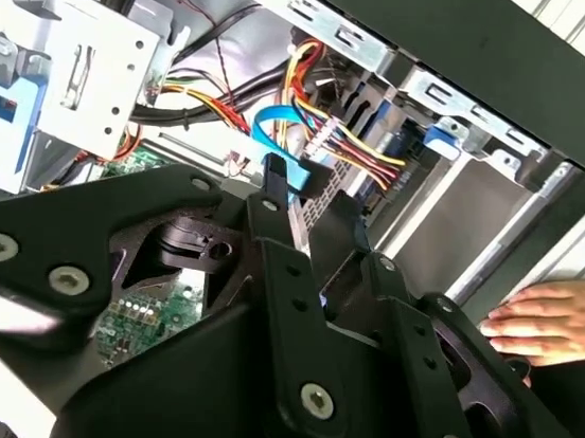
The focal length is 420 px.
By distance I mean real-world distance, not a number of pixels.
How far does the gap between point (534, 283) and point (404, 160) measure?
13.70 inches

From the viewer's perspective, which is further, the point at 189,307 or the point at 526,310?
the point at 526,310

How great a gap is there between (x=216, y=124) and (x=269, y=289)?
11.13 inches

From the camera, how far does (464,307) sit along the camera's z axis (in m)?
0.238

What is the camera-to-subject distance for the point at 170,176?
0.349ft

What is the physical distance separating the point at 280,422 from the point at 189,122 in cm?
25.8

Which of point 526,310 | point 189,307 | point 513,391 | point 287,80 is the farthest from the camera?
point 526,310

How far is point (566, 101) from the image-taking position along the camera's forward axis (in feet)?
0.613

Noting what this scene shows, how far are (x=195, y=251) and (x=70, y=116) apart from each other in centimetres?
11.2

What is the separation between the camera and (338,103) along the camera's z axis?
0.308 m

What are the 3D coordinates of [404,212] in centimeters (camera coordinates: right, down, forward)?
(6.1, -0.4, 23.2)

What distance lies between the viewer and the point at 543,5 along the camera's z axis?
33.6 cm

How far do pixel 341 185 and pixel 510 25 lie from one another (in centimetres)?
10.8

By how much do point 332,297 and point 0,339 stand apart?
0.283 ft

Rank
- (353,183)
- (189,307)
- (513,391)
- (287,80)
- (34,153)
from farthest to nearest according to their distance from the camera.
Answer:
(189,307) → (287,80) → (353,183) → (34,153) → (513,391)

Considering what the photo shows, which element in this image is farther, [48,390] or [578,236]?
[578,236]

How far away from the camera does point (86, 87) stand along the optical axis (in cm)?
17.4

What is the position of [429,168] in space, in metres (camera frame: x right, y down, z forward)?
(0.071, -0.026, 0.218)

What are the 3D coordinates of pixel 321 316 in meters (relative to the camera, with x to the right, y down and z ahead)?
(0.006, 0.019, 0.083)

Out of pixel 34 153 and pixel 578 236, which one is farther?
pixel 578 236

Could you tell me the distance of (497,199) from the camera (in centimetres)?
26.0

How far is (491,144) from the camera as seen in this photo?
0.702 ft

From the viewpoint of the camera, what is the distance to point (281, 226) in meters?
0.113
